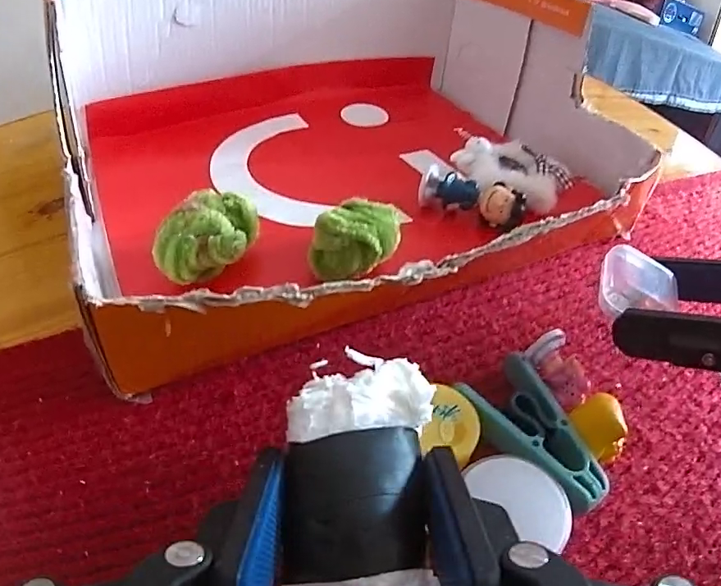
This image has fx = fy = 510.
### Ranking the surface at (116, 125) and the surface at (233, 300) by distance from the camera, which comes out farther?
The surface at (116, 125).

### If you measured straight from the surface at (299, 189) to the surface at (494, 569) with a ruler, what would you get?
21.7 centimetres.

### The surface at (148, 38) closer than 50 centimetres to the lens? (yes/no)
Yes.

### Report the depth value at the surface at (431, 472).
10.5 centimetres.

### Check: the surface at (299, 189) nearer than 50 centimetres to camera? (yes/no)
Yes.

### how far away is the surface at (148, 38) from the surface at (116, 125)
5.8 centimetres.

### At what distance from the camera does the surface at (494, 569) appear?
7.1 centimetres.

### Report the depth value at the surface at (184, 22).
26.9 centimetres.

